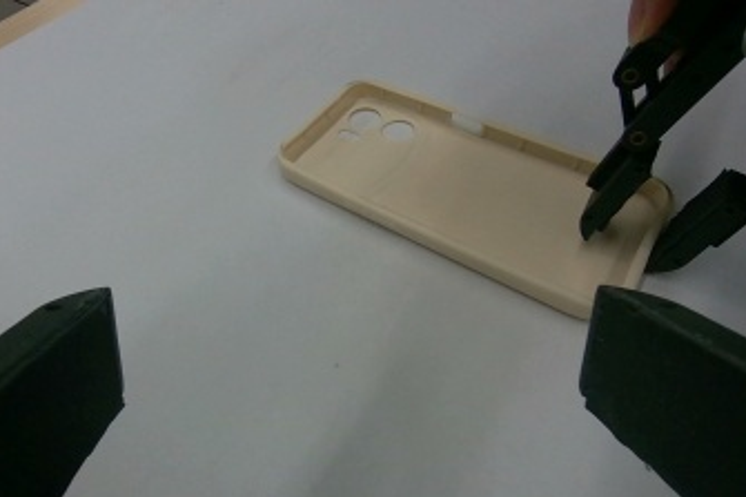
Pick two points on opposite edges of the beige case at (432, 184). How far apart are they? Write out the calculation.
Actual span ≈ 17.1 cm
Opposite edges: (294, 137), (646, 258)
Span in the image = √((646 - 294)² + (258 - 137)²) = 372 px
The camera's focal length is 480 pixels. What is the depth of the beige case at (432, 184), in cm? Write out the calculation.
Distance from the camera = focal length · actual span / span in the image = 480 · 17.1 / 372 = 22.1 cm
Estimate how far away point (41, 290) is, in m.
0.218
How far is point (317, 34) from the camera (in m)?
0.330
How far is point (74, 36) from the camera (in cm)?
36.4
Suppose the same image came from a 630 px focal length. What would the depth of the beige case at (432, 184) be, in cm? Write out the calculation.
Distance from the camera = focal length · actual span / span in the image = 630 · 17.1 / 372 = 29.0 cm
